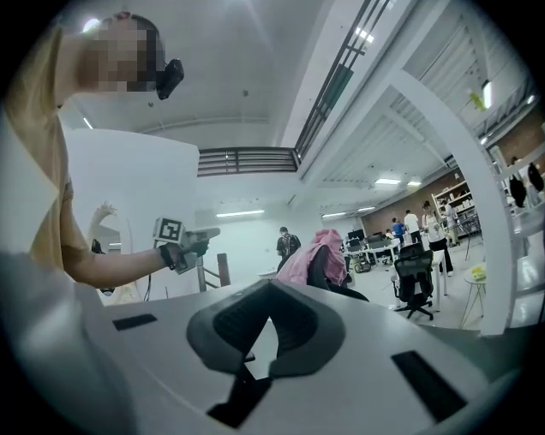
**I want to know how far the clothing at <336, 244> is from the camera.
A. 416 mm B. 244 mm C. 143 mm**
A

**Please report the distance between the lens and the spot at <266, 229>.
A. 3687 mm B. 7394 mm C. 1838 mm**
A

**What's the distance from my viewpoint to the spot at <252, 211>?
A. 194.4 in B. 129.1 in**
B

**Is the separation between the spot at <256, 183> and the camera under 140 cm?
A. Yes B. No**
B

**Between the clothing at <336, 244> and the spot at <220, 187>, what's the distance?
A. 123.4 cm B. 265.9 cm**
B

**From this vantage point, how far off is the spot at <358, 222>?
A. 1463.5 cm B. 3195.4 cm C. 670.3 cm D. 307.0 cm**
C

